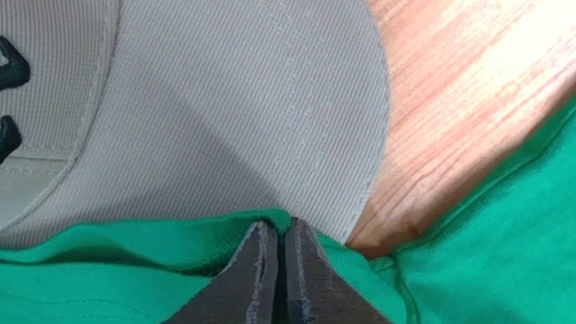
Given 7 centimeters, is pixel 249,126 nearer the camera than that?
no
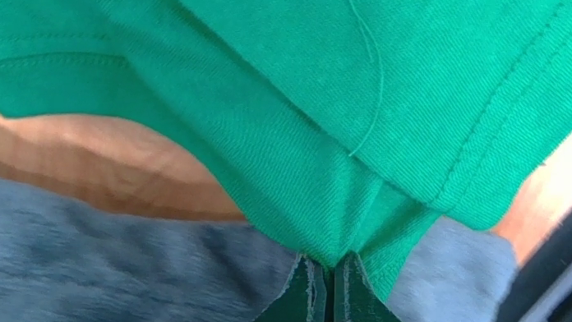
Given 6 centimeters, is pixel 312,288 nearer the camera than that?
no
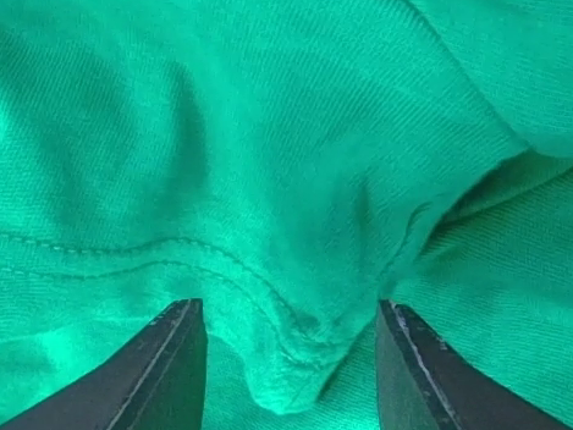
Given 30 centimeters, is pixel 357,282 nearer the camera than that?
yes
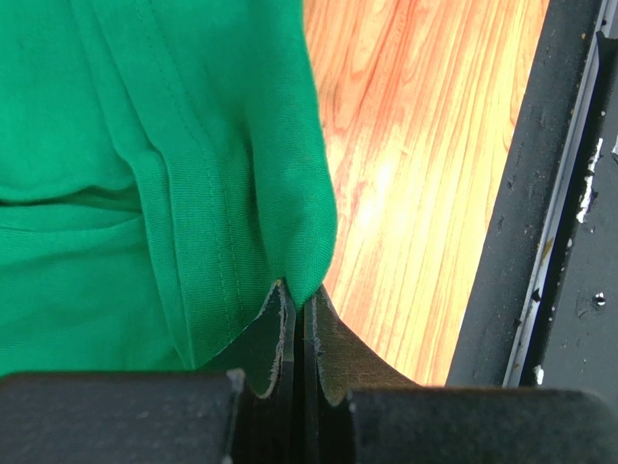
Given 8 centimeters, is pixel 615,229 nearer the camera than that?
no
